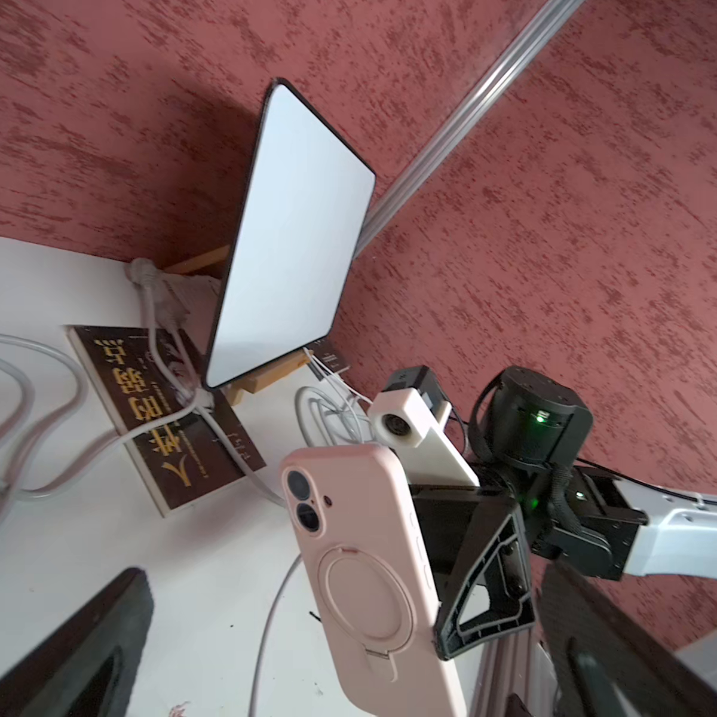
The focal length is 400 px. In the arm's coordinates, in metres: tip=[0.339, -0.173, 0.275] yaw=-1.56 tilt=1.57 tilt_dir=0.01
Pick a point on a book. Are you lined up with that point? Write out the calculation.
Book: at (180, 456)
Spot straight below the gripper: below the picture
Gap right in the picture ≈ -0.002 m
Gap up in the picture ≈ 0.257 m
Picture right, in the arm's axes = (cos(yaw), sin(yaw)) = (cos(-1.56), sin(-1.56)) = (0.011, -1.000)
Picture up, in the arm's axes = (-sin(yaw), cos(yaw)) = (1.000, 0.011)
Move = gap right × picture right + gap up × picture up = -0.002 × (0.011, -1.000) + 0.257 × (1.000, 0.011) = (0.257, 0.005) m
Target = tip + move = (0.339, -0.173) + (0.257, 0.005) = (0.596, -0.168) m
Length of the move = √(0.257² + 0.005²) = 0.257 m
Lined up (within 0.02 m)? 0.257 ≥ 0.02, so no
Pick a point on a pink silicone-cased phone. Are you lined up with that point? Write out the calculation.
Pink silicone-cased phone: at (363, 554)
Spot straight below the gripper: below the picture
Gap right in the picture ≈ 0.064 m
Gap up in the picture ≈ 0.075 m
Picture right, in the arm's axes = (cos(yaw), sin(yaw)) = (cos(-1.56), sin(-1.56)) = (0.011, -1.000)
Picture up, in the arm's axes = (-sin(yaw), cos(yaw)) = (1.000, 0.011)
Move = gap right × picture right + gap up × picture up = 0.064 × (0.011, -1.000) + 0.075 × (1.000, 0.011) = (0.076, -0.063) m
Target = tip + move = (0.339, -0.173) + (0.076, -0.063) = (0.415, -0.236) m
Length of the move = √(0.076² + (-0.063)²) = 0.099 m
Lined up (within 0.02 m)? 0.099 ≥ 0.02, so no
